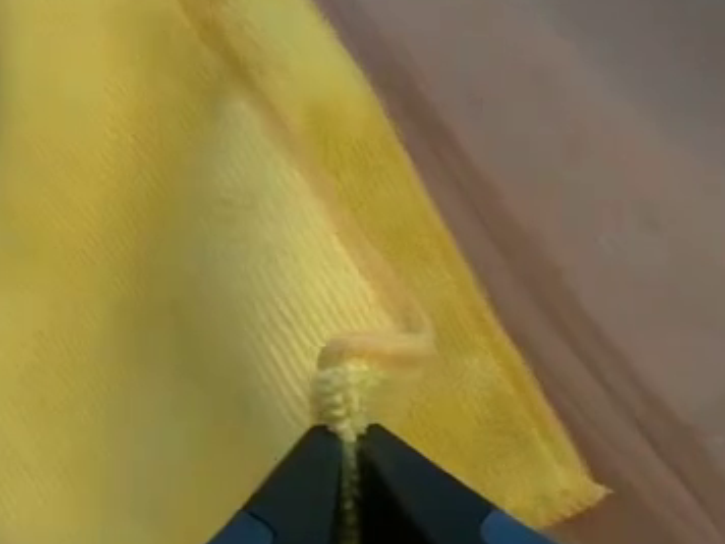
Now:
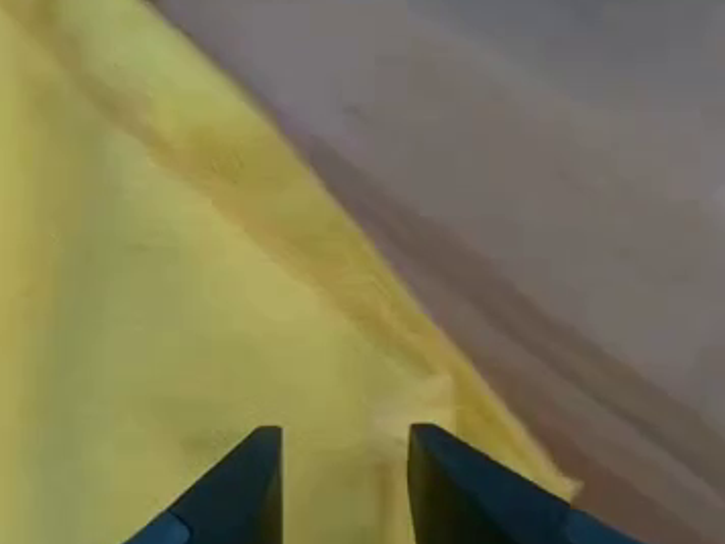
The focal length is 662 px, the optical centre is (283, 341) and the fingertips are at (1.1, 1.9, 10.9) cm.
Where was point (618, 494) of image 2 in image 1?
[628, 500]
